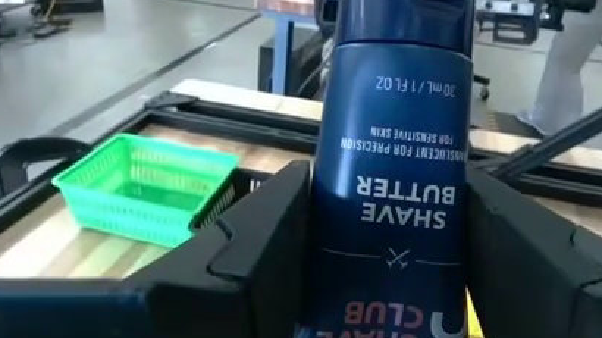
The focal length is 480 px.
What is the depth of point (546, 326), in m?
0.07
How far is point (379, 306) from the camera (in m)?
0.09
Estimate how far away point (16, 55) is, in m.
3.40
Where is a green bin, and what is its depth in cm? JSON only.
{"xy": [143, 187], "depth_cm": 55.8}
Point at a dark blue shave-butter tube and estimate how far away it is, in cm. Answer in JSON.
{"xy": [392, 91], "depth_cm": 9.1}
